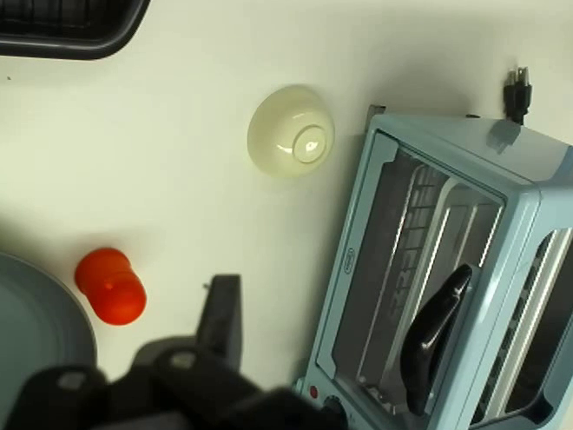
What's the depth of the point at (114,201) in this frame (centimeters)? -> ~50 cm
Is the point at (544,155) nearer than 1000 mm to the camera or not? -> yes
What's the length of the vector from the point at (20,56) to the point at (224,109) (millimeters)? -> ~163 mm
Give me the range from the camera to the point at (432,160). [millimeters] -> ~515 mm
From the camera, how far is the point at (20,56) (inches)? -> ~16 in
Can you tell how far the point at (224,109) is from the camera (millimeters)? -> ~516 mm
